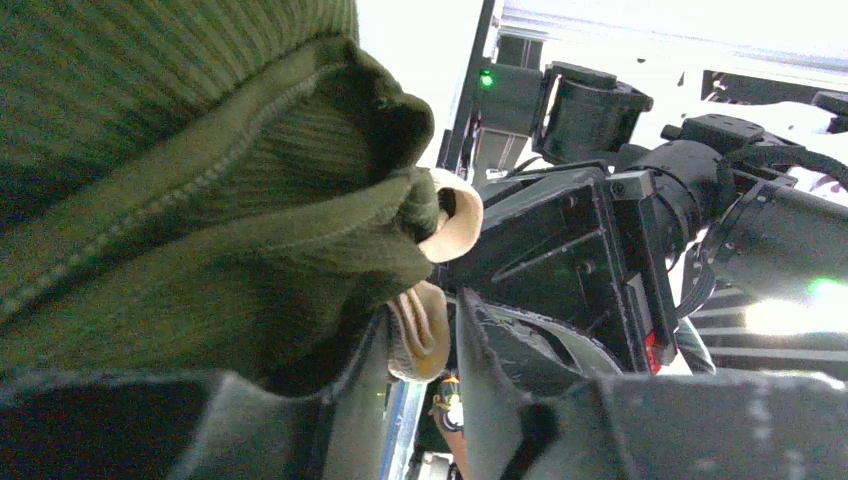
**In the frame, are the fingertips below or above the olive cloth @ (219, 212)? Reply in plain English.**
The fingertips appear below the olive cloth @ (219, 212) in the frame.

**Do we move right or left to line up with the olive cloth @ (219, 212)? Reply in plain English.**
In this image, the olive cloth @ (219, 212) sits on the gripper's left.

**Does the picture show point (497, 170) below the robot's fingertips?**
No.

